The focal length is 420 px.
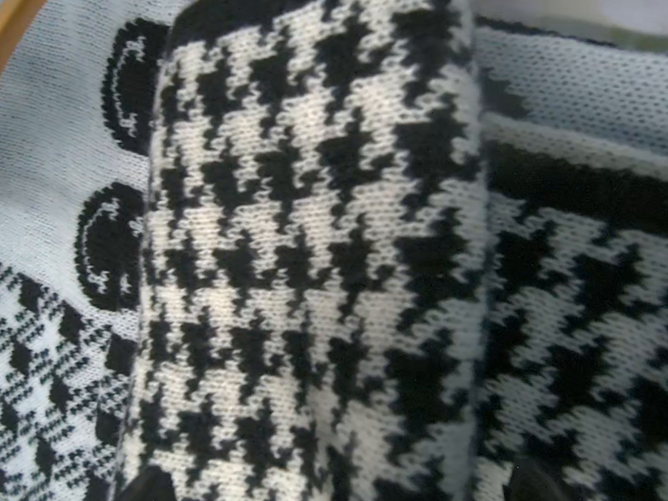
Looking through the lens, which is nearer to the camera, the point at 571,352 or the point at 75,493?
the point at 571,352

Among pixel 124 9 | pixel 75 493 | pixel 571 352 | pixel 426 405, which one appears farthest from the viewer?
pixel 75 493

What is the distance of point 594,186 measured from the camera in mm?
119

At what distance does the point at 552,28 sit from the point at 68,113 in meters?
0.233

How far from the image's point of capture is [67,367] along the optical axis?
0.732 ft

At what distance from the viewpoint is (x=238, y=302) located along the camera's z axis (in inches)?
5.02

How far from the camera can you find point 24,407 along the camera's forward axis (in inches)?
9.51

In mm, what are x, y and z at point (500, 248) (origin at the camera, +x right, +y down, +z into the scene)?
(51, -1, 129)

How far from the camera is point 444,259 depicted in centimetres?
10.2

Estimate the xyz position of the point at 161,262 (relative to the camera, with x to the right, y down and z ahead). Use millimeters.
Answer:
(-57, 4, 138)

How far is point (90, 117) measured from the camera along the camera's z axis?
8.42 inches

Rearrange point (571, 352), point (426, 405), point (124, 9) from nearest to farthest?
point (426, 405) → point (571, 352) → point (124, 9)

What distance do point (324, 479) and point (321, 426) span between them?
0.50 inches

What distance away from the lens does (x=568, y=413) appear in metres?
0.125

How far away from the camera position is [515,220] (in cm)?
12.7

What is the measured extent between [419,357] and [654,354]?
0.224ft

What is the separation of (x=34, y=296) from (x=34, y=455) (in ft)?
0.277

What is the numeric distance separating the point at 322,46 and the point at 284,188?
38mm

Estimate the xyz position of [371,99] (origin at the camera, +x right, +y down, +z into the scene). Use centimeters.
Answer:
(1.0, -3.6, 10.7)

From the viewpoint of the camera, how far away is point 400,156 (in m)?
0.104

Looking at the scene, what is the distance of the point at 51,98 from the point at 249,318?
0.617 ft

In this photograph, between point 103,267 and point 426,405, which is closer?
point 426,405

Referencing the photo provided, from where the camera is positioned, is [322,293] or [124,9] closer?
[322,293]
